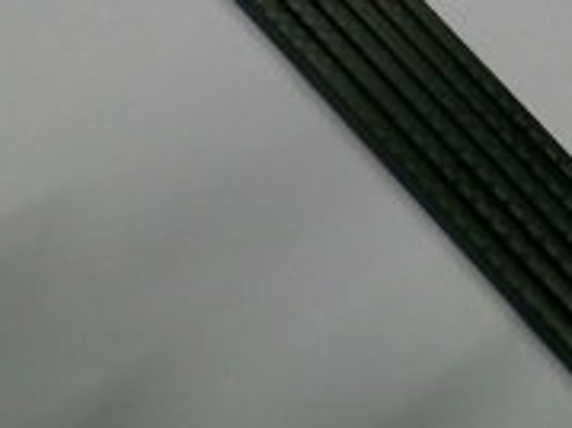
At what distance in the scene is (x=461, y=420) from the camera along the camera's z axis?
0.133 m

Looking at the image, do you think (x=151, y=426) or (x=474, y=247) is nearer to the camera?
(x=151, y=426)

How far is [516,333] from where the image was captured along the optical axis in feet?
0.463

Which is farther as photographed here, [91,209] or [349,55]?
[349,55]

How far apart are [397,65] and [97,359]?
90 millimetres

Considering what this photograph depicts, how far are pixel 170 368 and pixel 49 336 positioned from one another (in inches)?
0.89

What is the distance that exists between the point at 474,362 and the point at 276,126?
62 mm

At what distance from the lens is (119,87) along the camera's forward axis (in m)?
0.148

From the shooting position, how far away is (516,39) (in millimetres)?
173

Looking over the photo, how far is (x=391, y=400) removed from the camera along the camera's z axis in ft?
0.432

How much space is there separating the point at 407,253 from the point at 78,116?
0.074 meters

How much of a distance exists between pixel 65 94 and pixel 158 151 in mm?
24

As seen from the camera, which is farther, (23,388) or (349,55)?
(349,55)

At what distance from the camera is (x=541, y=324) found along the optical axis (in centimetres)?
14.0

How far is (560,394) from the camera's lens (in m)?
0.138

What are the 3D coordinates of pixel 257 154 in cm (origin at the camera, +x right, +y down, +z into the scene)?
(-0.6, -1.3, 14.7)

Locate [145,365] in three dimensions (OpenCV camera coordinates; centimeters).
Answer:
(-2.5, 2.7, 12.6)

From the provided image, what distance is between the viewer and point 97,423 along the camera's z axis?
121 mm

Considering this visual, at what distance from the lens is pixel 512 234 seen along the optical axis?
0.146 metres

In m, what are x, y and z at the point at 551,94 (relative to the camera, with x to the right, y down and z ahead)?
(0.063, -0.029, 0.167)

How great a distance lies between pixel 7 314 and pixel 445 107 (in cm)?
10.1
